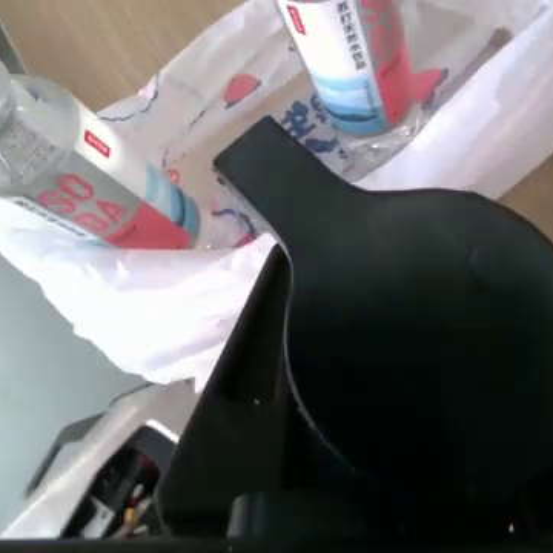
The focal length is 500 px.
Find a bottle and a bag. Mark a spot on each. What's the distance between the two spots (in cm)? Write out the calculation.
Bottle: pixel (40, 154), depth: about 20.8 cm
Bag: pixel (174, 300), depth: about 25.1 cm
Difference in the image plane: about 7.6 cm
Depth difference = 25.1 - 20.8 = 4.3 cm
Total distance = sqrt(difference in the image plane^2 + depth difference^2) = sqrt(7.6^2 + 4.3^2) = 8.7 cm
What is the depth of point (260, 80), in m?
0.341
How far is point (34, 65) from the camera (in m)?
0.429
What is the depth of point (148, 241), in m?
0.279
